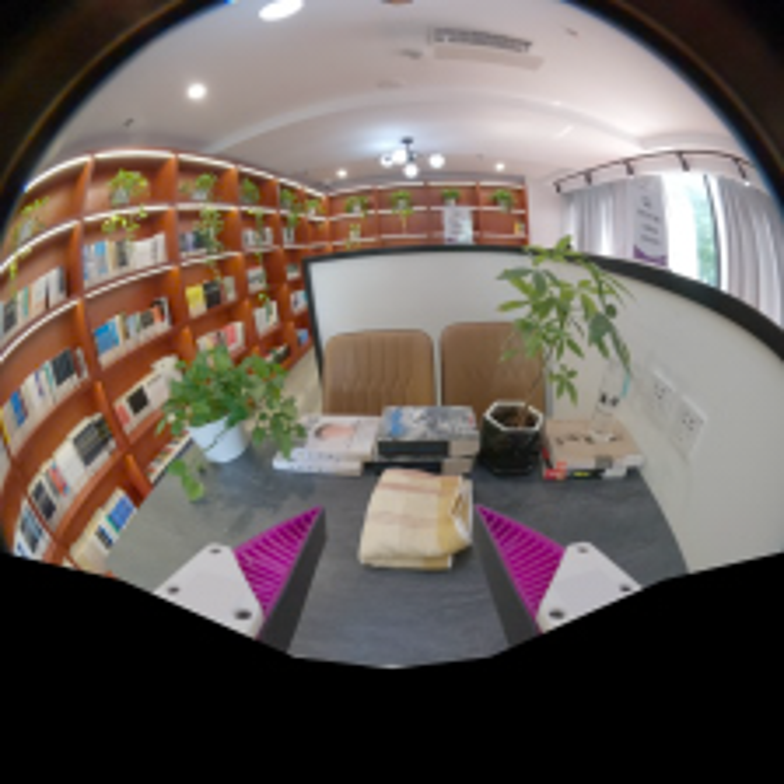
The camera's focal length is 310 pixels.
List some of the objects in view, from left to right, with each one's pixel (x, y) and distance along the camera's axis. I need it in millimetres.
- potted plant: [201, 187]; 1573 mm
- potted plant: [208, 225]; 1744 mm
- potted plant: [225, 404]; 611 mm
- potted plant: [250, 194]; 2216 mm
- book: [330, 439]; 685 mm
- potted plant: [358, 204]; 4097 mm
- brown chair: [365, 372]; 1137 mm
- potted plant: [400, 201]; 3999 mm
- book: [404, 428]; 641 mm
- white ceiling lamp: [407, 155]; 2077 mm
- folded beige towel: [414, 519]; 475 mm
- potted plant: [449, 197]; 3913 mm
- brown chair: [474, 372]; 1155 mm
- potted plant: [498, 197]; 3734 mm
- book: [568, 446]; 575 mm

